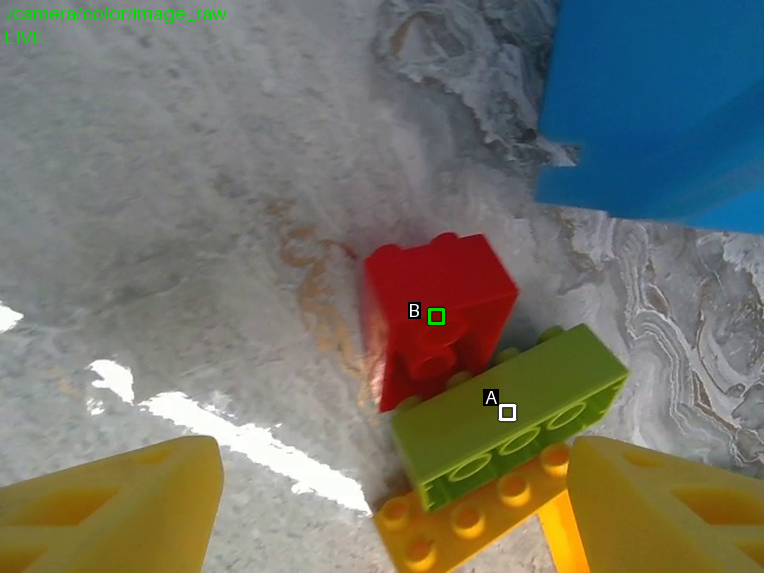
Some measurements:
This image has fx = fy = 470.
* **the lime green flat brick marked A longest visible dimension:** 6.4 centimetres
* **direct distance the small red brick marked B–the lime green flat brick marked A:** 3.7 centimetres
